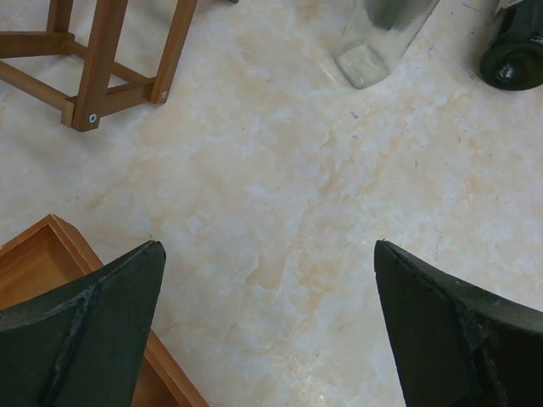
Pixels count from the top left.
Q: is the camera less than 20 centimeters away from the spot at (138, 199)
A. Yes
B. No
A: B
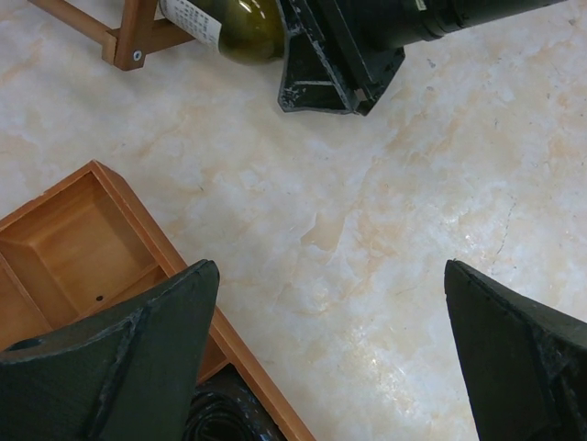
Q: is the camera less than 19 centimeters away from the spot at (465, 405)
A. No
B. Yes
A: A
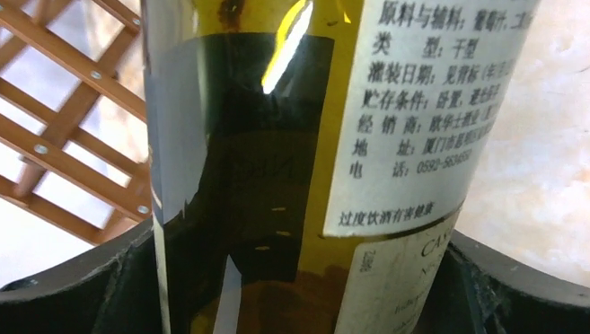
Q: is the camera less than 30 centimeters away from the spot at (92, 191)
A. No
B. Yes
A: A
